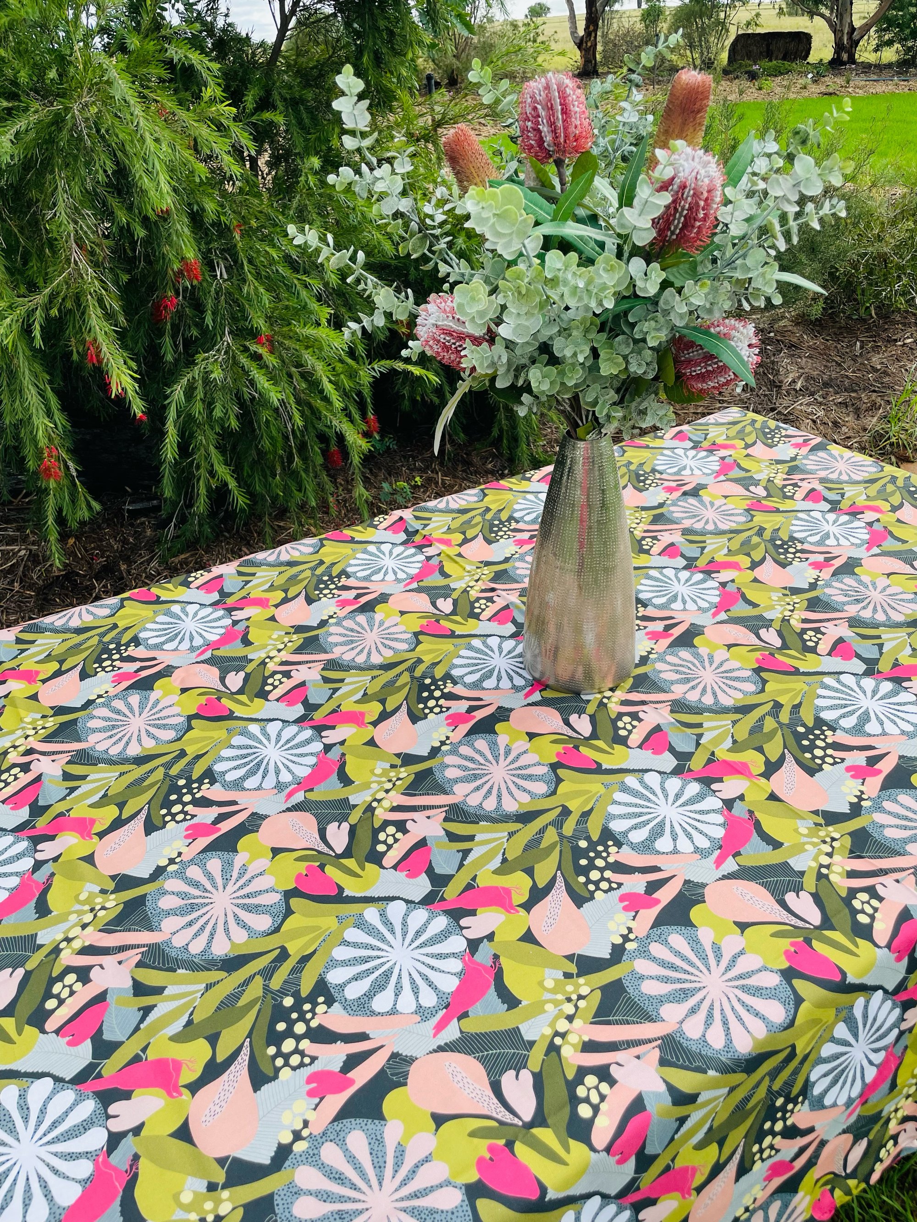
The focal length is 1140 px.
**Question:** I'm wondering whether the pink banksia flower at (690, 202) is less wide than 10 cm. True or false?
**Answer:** True

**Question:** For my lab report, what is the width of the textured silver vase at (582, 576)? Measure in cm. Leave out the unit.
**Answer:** 10.8

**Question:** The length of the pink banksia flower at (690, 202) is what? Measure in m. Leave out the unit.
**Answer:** 0.090

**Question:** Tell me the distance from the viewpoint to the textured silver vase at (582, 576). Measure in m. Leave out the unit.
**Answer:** 1.236

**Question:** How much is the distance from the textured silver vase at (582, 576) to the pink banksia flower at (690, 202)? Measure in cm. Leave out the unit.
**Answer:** 40.5

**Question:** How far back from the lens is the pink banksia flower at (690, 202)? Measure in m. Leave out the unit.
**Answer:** 0.997

